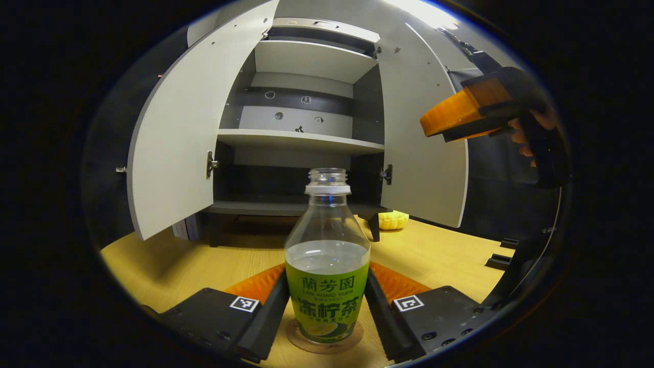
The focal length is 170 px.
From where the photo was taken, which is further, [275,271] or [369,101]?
[369,101]

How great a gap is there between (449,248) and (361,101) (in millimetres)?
732

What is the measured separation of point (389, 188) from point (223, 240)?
1.719 feet

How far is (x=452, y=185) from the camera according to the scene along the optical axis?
24.6 cm

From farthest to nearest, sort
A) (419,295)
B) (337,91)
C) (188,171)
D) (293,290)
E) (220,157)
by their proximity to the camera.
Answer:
(337,91) > (220,157) > (188,171) > (293,290) > (419,295)

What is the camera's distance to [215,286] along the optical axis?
19.8 cm

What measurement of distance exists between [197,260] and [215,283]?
4.40 inches

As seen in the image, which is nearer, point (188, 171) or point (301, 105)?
point (188, 171)

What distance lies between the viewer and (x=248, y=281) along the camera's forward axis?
0.299 ft

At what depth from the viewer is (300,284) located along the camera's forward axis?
89 millimetres

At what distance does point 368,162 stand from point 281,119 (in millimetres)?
407

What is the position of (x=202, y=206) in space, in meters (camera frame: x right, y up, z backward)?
(-0.264, -0.051, -0.274)

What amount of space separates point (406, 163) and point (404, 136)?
8.2cm

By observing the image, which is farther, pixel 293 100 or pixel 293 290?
pixel 293 100

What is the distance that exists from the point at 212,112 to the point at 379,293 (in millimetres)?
425

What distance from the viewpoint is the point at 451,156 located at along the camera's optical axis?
0.247m

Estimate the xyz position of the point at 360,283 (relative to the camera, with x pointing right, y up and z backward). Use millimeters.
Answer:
(24, -78, -93)

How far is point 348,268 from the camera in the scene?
0.089m

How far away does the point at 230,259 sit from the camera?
313 millimetres

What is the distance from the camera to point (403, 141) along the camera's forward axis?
0.376 meters

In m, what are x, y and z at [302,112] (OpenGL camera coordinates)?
(-0.101, 0.357, -0.636)

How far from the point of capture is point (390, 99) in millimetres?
415

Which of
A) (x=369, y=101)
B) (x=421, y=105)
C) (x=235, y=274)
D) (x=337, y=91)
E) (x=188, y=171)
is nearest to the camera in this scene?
(x=188, y=171)
